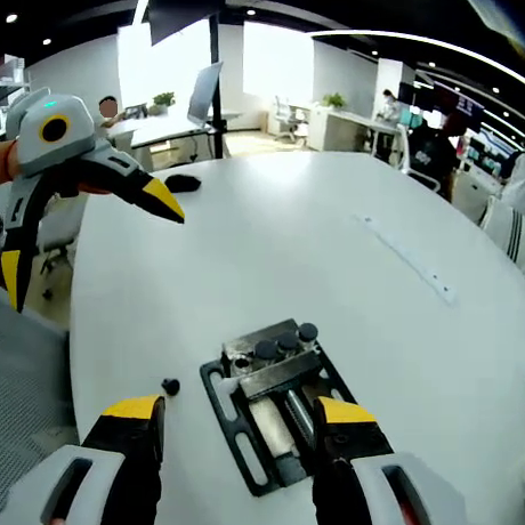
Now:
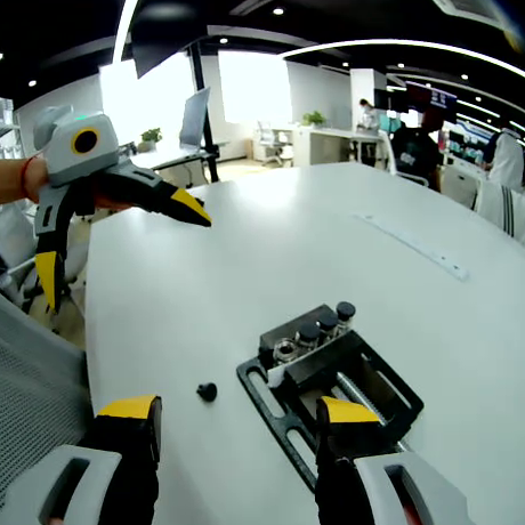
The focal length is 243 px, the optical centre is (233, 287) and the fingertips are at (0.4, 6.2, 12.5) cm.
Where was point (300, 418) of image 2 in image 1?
[249, 424]
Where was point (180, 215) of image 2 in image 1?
[154, 208]
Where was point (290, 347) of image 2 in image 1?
[246, 361]
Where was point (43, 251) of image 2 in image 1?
[9, 249]
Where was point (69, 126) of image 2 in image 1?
[38, 113]
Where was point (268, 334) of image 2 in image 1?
[230, 343]
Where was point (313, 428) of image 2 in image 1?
[259, 435]
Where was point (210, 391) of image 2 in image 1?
[173, 386]
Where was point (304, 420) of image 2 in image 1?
[252, 427]
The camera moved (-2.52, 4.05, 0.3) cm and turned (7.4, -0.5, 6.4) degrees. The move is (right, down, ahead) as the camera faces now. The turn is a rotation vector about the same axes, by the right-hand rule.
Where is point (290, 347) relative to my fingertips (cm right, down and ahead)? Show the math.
In image 1: (246, 361)
Lens distortion: small
With the camera's turn undone = (246, 361) rotated by (-7.4, 0.5, -6.4) degrees = (259, 395)
Parallax in y = 395 - 347 = 48 px
Pixels from centre = 395 - 287 = 108 px
Depth = (focal length * move down - pixels from centre * move ahead) / parallax = (243 * 4.05 - 108 * 0.3) / 48 = (984.15 - 32.4) / 48 = 951.75 / 48 = 19.8 cm
Right of the camera: about 4.9 cm
Down from the camera: about 5.1 cm
Offset = (right, down, depth) - fingertips = (4.9, 5.1, 19.8) - (0.4, 6.2, 12.5) = (4.5, -1.1, 7.3) cm
Between the fingers? no
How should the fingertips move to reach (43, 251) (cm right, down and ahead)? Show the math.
In image 1: (9, 249)
Lens distortion: too large to triangulate
Depth by eye: about 15.1 cm
Right of the camera: about -15.3 cm
Down from the camera: about -2.9 cm
Offset = (right, down, depth) - fingertips = (-15.3, -2.9, 15.1) - (0.4, 6.2, 12.5) = (-15.7, -9.1, 2.6) cm
Between the fingers? no
